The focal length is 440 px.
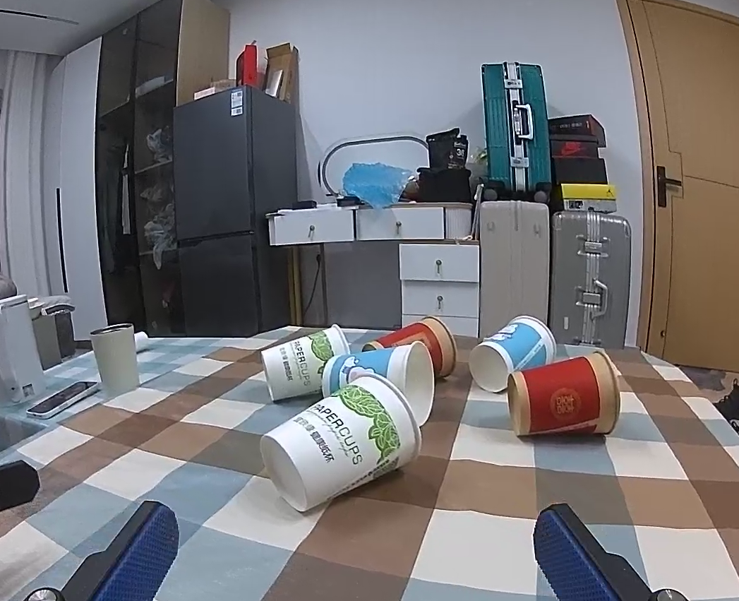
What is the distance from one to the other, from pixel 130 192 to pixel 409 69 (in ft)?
6.538

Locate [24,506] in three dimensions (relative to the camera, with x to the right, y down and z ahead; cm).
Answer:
(-26.7, 14.1, 22.4)

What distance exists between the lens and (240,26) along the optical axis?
2679 millimetres

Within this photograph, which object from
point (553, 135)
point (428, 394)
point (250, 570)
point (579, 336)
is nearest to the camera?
point (250, 570)

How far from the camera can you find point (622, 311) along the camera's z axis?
158.5cm

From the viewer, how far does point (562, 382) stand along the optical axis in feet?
1.062

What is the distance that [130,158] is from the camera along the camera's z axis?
2.616 metres

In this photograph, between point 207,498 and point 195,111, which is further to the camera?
point 195,111

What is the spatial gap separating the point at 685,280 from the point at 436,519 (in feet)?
7.981

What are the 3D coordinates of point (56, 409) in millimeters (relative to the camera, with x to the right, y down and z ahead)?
(-604, 180, 657)

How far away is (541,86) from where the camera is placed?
1.780 m

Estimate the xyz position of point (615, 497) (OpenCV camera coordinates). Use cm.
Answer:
(17.3, 12.6, 24.0)

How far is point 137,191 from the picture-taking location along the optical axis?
8.614ft

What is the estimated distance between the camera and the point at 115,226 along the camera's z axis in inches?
107.74

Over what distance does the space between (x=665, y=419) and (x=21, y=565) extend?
1.841 ft

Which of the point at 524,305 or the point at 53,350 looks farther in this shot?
the point at 524,305

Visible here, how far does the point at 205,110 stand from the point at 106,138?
1.080 meters

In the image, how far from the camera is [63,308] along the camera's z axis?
147.3 centimetres

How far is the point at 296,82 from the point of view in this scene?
8.456ft

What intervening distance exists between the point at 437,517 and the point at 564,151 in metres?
2.036

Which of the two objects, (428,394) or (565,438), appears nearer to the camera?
(565,438)

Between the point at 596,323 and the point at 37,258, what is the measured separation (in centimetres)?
390.6

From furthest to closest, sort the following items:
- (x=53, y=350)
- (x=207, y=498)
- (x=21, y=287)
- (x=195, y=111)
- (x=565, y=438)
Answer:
(x=21, y=287) > (x=195, y=111) > (x=53, y=350) > (x=565, y=438) > (x=207, y=498)
